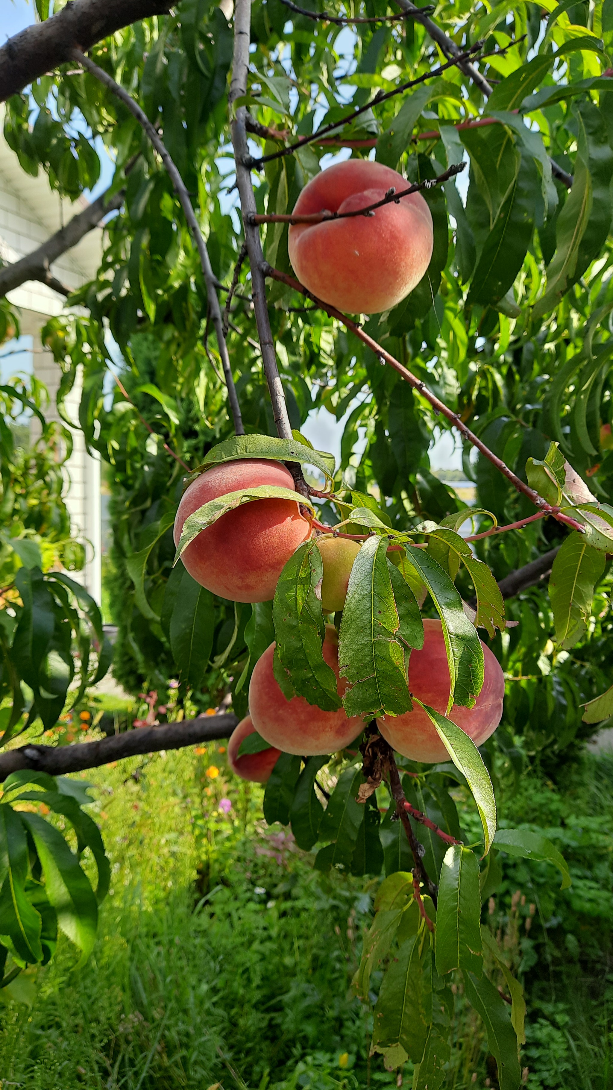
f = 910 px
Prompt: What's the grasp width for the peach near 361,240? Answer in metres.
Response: Approx. 0.08 metres

